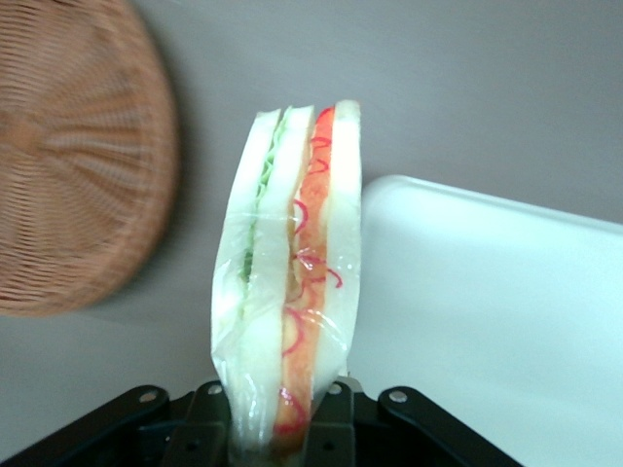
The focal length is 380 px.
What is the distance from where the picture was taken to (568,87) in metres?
0.282

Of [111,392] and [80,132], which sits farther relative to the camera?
[111,392]

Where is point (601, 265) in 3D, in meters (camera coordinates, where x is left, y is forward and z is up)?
(-0.234, 0.305, -0.022)

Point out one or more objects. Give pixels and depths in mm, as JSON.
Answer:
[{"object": "sandwich", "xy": [290, 293], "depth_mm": 124}, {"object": "cream tray", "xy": [486, 311], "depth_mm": 323}, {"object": "reddish-brown wicker basket", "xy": [68, 165], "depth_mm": 319}]

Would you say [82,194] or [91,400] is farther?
[91,400]

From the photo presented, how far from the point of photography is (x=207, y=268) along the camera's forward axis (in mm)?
341

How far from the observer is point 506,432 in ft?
1.130

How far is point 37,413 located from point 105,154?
29.3cm

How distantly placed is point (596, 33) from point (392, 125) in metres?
0.155

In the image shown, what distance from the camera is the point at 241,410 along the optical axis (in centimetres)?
10.9

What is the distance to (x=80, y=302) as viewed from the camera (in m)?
0.300

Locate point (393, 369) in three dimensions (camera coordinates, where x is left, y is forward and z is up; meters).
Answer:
(-0.073, 0.344, -0.119)

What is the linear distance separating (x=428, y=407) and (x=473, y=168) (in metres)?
0.240

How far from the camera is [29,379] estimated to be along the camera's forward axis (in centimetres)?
38.8

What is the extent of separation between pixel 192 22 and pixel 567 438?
18.95 inches

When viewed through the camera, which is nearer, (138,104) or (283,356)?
(283,356)

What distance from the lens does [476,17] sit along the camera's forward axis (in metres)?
0.278

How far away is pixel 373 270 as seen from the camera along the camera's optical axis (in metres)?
0.326
